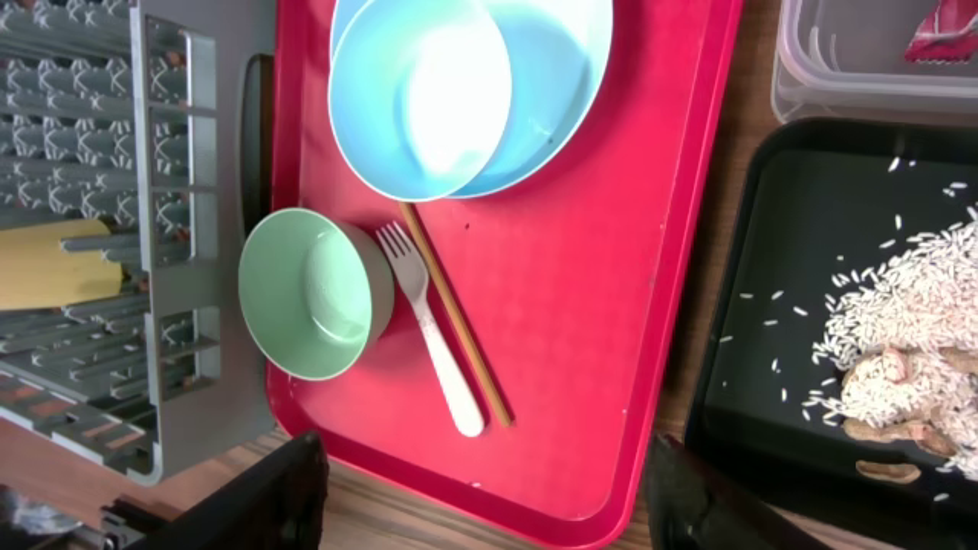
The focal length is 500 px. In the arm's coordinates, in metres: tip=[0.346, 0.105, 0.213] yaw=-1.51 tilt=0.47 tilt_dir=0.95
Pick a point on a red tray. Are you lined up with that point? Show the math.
Red tray: pixel (566, 249)
Where the gripper would land: (620, 285)
Offset right in the picture ≈ -0.033 m
Offset up in the picture ≈ 0.020 m
Picture right, in the arm's axes = (cos(yaw), sin(yaw)) = (cos(-1.51), sin(-1.51)) = (0.061, -0.998)
Picture up, in the arm's axes = (-sin(yaw), cos(yaw)) = (0.998, 0.061)
Move = offset right * picture right + offset up * picture up = -0.033 * (0.061, -0.998) + 0.020 * (0.998, 0.061) = (0.018, 0.034) m
New position = tip + move = (0.346, 0.105) + (0.018, 0.034) = (0.364, 0.139) m
Distance to move = sqrt(0.018^2 + 0.034^2) = 0.038 m
Lined up (within 0.02 m)? 0.038 >= 0.02, so no
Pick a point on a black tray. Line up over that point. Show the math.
Black tray: pixel (827, 196)
Where the gripper would land: (620, 285)
Offset right in the picture ≈ 0.101 m
Offset up in the picture ≈ 0.054 m
Picture right, in the arm's axes = (cos(yaw), sin(yaw)) = (cos(-1.51), sin(-1.51)) = (0.061, -0.998)
Picture up, in the arm's axes = (-sin(yaw), cos(yaw)) = (0.998, 0.061)
Move = offset right * picture right + offset up * picture up = 0.101 * (0.061, -0.998) + 0.054 * (0.998, 0.061) = (0.060, -0.098) m
New position = tip + move = (0.346, 0.105) + (0.060, -0.098) = (0.406, 0.007) m
Distance to move = sqrt(0.060^2 + (-0.098)^2) = 0.115 m
Lined up before the move (within 0.02 m)? 0.115 >= 0.02, so no
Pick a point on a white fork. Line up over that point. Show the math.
White fork: pixel (402, 252)
Where the gripper would land: (620, 285)
Offset right in the picture ≈ -0.148 m
Offset up in the picture ≈ 0.014 m
Picture right, in the arm's axes = (cos(yaw), sin(yaw)) = (cos(-1.51), sin(-1.51)) = (0.061, -0.998)
Picture up, in the arm's axes = (-sin(yaw), cos(yaw)) = (0.998, 0.061)
Move = offset right * picture right + offset up * picture up = -0.148 * (0.061, -0.998) + 0.014 * (0.998, 0.061) = (0.005, 0.149) m
New position = tip + move = (0.346, 0.105) + (0.005, 0.149) = (0.351, 0.254) m
Distance to move = sqrt(0.005^2 + 0.149^2) = 0.149 m
Lined up before the move (within 0.02 m)? 0.149 >= 0.02, so no
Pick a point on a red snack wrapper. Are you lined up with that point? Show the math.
Red snack wrapper: pixel (945, 37)
Where the gripper would land: (620, 285)
Offset right in the picture ≈ 0.134 m
Offset up in the picture ≈ 0.120 m
Picture right, in the arm's axes = (cos(yaw), sin(yaw)) = (cos(-1.51), sin(-1.51)) = (0.061, -0.998)
Picture up, in the arm's axes = (-sin(yaw), cos(yaw)) = (0.998, 0.061)
Move = offset right * picture right + offset up * picture up = 0.134 * (0.061, -0.998) + 0.120 * (0.998, 0.061) = (0.128, -0.126) m
New position = tip + move = (0.346, 0.105) + (0.128, -0.126) = (0.474, -0.021) m
Distance to move = sqrt(0.128^2 + (-0.126)^2) = 0.180 m
Lined up (within 0.02 m)? 0.180 >= 0.02, so no
